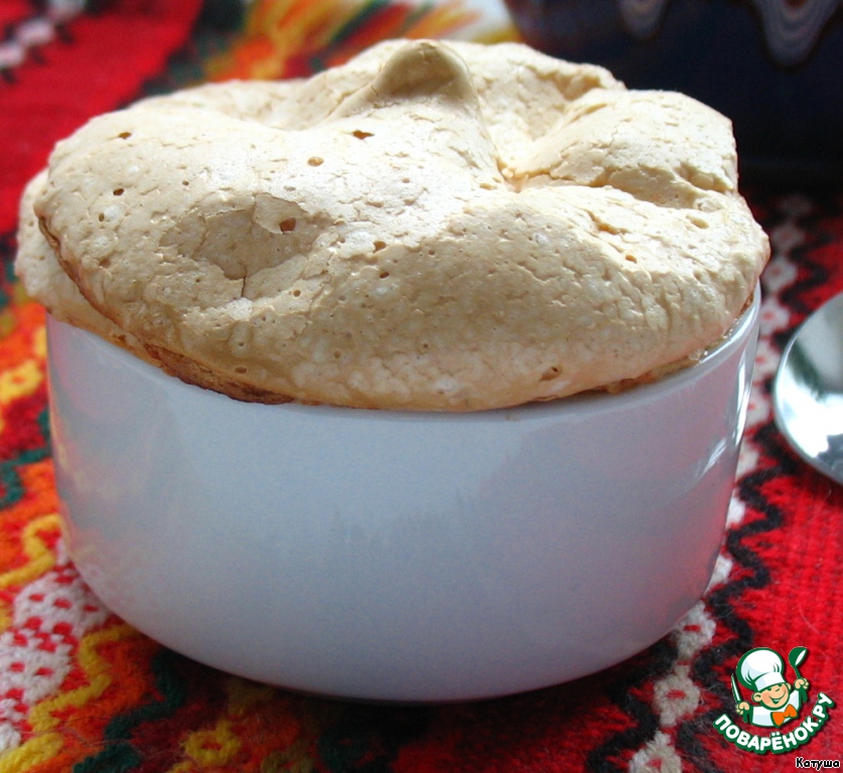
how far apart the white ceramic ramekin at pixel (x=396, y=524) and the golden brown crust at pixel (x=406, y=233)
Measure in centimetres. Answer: 3.7 centimetres.
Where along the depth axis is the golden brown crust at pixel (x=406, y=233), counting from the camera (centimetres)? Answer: 22.3 centimetres.
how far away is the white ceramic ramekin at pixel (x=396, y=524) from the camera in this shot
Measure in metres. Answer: 0.225 metres.
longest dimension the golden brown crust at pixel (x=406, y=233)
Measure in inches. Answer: 3.7 inches.
